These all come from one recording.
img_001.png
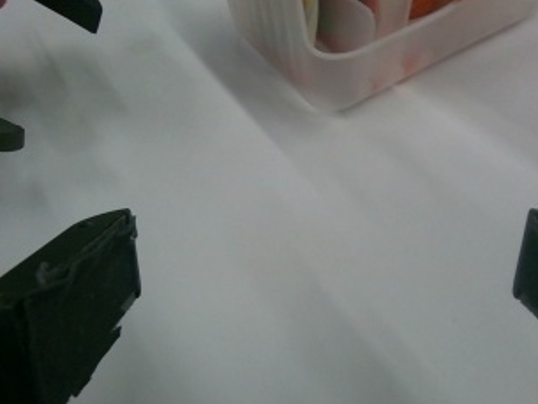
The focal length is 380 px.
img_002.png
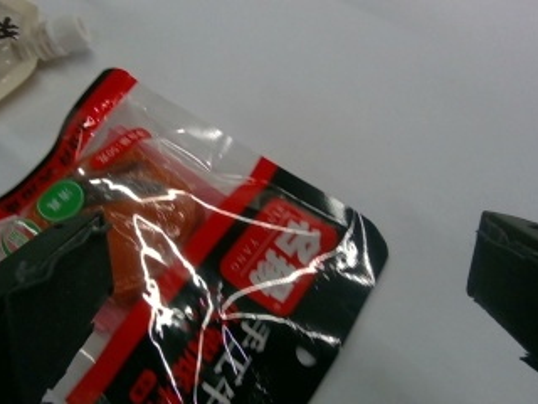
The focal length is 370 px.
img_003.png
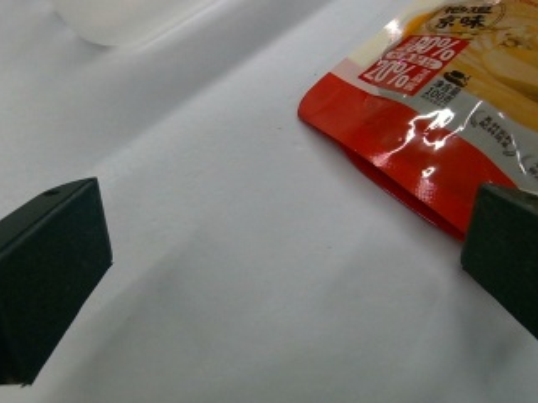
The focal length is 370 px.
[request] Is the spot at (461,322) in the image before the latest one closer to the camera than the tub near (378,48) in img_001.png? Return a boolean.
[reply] True
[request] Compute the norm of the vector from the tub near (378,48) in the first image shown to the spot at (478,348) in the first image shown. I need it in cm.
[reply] 16
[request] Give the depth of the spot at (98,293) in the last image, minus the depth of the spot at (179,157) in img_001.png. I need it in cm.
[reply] -13
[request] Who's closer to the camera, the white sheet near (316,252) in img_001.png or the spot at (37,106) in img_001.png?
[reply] white sheet near (316,252) in img_001.png
